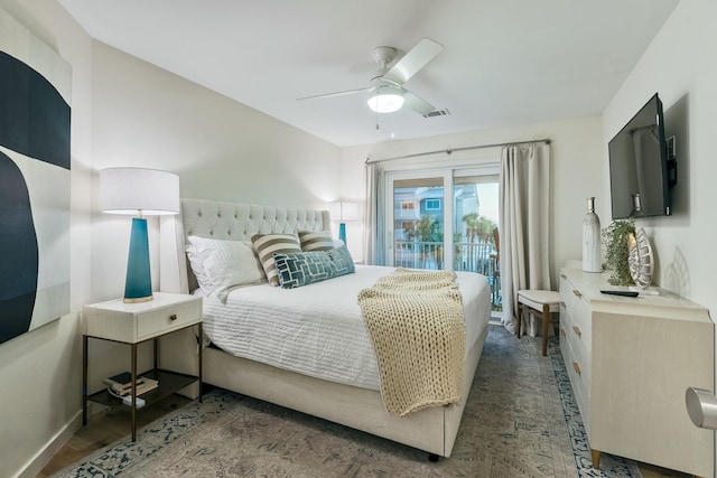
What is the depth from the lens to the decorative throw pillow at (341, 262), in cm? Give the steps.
Opposite edges: (338, 246), (345, 275)
Physical size across the view ≈ 27.6 cm
Size in pixels = √((345 - 338)² + (275 - 246)²) = 30 px
Focal length ≈ 340 px
Depth = focal length · physical size / size in pixels = 340 · 27.6 / 30 = 312.8 cm
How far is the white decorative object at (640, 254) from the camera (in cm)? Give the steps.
Opposite edges: (637, 227), (644, 289)
Physical size across the view ≈ 35.2 cm
Size in pixels = √((644 - 637)² + (289 - 227)²) = 62 px
Depth = focal length · physical size / size in pixels = 340 · 35.2 / 62 = 193.0 cm
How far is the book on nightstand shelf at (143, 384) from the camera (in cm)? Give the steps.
Opposite edges: (105, 386), (158, 381)
Physical size across the view ≈ 32.9 cm
Size in pixels = √((158 - 105)² + (386 - 381)²) = 53 px
Depth = focal length · physical size / size in pixels = 340 · 32.9 / 53 = 211.1 cm
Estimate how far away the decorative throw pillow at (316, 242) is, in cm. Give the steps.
Opposite edges: (299, 241), (333, 240)
Physical size across the view ≈ 33.3 cm
Size in pixels = √((333 - 299)² + (241 - 240)²) = 34 px
Depth = focal length · physical size / size in pixels = 340 · 33.3 / 34 = 333.0 cm
